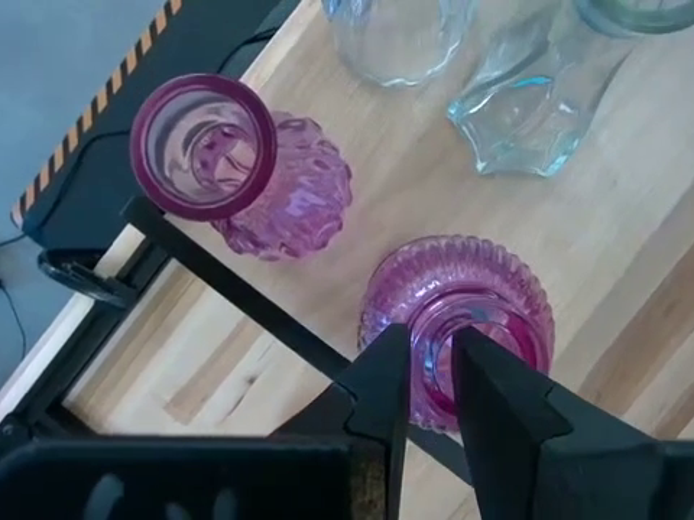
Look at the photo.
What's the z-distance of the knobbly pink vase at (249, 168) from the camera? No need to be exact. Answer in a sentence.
The z-distance from the camera to the knobbly pink vase at (249, 168) is 12 cm.
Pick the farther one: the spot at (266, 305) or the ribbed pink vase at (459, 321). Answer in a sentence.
As for the spot at (266, 305) and the ribbed pink vase at (459, 321), the farther away is the spot at (266, 305).
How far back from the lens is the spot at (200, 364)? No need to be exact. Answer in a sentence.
From where the picture was taken, the spot at (200, 364) is about 39 cm away.
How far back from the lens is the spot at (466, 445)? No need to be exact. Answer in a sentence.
The camera is separated from the spot at (466, 445) by 9 cm.
